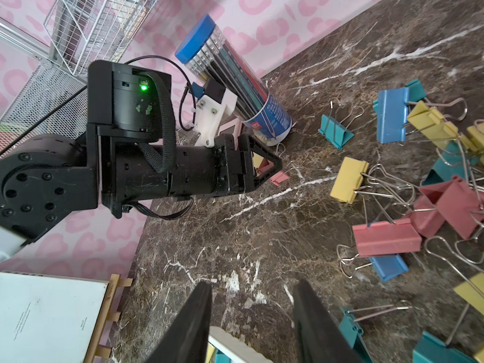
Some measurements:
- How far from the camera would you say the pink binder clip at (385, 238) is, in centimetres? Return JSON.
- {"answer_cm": 19.9}
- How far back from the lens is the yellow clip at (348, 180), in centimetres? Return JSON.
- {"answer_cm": 26.3}
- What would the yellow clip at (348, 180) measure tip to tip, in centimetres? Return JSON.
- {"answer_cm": 5.1}
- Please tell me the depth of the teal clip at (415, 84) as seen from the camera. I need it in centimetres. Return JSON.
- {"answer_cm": 24.6}
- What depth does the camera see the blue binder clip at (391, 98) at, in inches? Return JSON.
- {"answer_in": 8.7}
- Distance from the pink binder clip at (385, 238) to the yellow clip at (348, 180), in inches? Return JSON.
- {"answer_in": 3.1}
